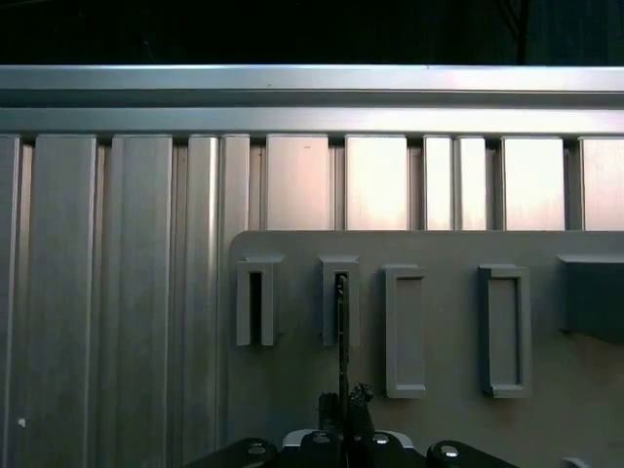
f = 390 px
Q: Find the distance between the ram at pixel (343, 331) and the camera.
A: 15.7 cm
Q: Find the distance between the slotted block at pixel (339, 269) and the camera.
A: 17.3 cm
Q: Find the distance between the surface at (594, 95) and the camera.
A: 19.2 cm
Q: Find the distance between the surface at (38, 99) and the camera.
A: 19.7 cm
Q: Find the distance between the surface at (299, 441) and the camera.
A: 11.4 cm
